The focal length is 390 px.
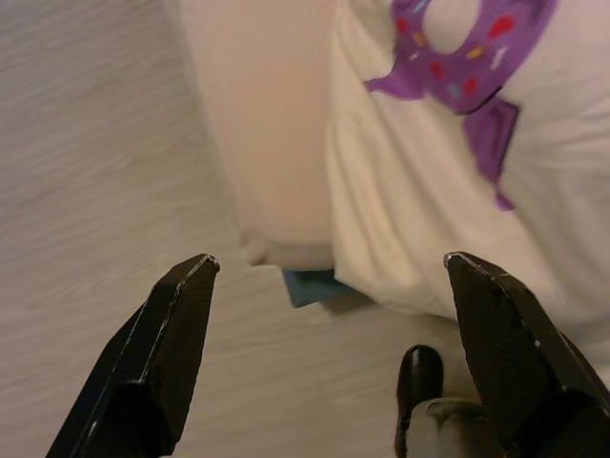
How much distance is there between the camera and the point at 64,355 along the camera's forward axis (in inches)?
32.92

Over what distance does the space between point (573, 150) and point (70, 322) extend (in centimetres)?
95.4

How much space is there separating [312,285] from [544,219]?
39.2 cm

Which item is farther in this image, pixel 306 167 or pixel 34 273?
pixel 34 273

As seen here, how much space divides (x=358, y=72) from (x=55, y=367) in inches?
35.18

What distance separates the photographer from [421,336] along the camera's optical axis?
72.8 centimetres

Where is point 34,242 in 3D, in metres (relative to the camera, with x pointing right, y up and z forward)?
(-0.610, -0.026, 0.878)

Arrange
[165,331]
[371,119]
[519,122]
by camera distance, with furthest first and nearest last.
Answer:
[371,119] > [519,122] > [165,331]

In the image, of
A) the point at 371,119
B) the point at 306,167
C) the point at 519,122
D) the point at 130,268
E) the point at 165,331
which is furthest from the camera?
the point at 130,268

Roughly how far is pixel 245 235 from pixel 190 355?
29.9 centimetres

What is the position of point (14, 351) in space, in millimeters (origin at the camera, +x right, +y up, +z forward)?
(-634, -261, 855)

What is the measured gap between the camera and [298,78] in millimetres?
342

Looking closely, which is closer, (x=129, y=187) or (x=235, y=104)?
(x=235, y=104)

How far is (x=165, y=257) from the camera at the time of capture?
0.827 meters

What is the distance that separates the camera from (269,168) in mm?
359

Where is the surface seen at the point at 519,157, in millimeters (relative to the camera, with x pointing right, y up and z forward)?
(86, 30, 159)

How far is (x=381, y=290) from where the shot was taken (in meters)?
0.269

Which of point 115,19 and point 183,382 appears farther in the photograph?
point 115,19

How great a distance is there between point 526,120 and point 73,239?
3.065 feet

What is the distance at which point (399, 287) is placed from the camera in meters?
0.263

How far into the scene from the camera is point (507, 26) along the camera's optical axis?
0.503 ft

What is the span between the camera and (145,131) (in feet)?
2.867

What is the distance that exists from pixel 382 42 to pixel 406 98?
46 mm
